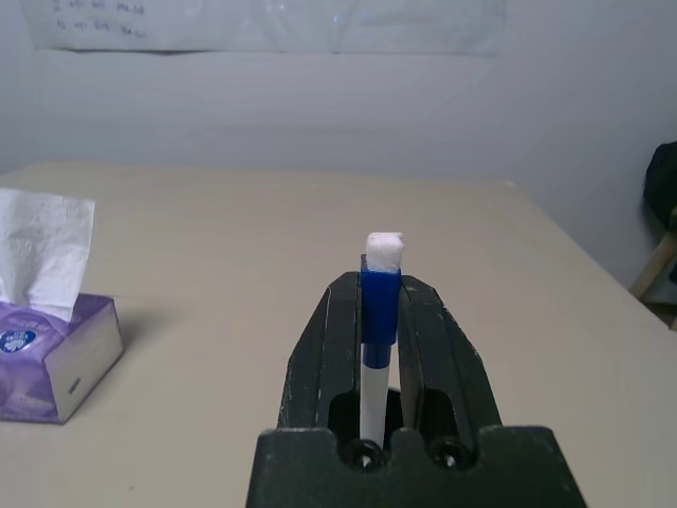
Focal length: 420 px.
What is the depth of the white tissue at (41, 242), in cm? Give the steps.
Real span ≈ 9.1 cm
Opposite edges: (33, 308), (48, 194)
Apparent span = √((48 - 33)² + (308 - 194)²) = 115 px
Depth = focal length · real span / apparent span = 420 · 9.1 / 115 = 33.2 cm
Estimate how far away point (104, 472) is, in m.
0.282
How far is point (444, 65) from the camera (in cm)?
118.5
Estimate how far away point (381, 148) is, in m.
1.307
